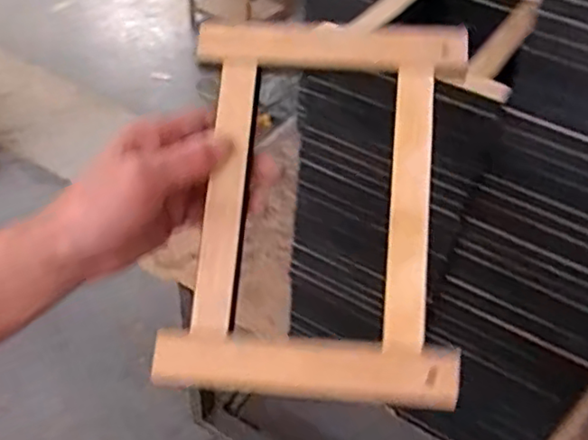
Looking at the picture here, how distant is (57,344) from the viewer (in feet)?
6.159

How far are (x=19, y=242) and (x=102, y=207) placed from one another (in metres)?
0.053

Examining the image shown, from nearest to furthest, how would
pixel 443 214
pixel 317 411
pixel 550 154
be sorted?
pixel 550 154 < pixel 443 214 < pixel 317 411

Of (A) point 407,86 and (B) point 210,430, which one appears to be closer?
(A) point 407,86

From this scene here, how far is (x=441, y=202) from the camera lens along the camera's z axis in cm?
61.6

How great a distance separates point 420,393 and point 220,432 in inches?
51.49

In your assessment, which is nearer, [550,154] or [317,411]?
[550,154]

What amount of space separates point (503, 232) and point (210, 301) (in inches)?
13.23

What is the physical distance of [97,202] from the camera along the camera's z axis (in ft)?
1.235

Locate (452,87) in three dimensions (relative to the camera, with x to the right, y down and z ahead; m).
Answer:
(0.133, -0.110, 0.533)

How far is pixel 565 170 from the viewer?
0.541 metres

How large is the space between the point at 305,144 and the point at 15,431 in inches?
54.22

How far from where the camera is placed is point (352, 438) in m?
1.572

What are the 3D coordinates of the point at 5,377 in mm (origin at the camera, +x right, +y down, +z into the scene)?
(-792, 433, 1803)

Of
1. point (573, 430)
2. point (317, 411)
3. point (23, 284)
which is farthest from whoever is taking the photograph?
point (317, 411)

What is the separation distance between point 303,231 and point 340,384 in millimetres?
384

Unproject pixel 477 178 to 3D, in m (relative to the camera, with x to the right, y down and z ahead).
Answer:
(0.167, -0.038, 0.580)

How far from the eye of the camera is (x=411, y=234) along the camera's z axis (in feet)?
1.285

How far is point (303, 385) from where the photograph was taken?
0.381m

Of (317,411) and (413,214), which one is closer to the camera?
(413,214)

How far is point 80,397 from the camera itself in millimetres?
1731

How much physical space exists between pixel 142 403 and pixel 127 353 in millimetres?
156

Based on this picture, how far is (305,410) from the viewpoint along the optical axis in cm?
156.3
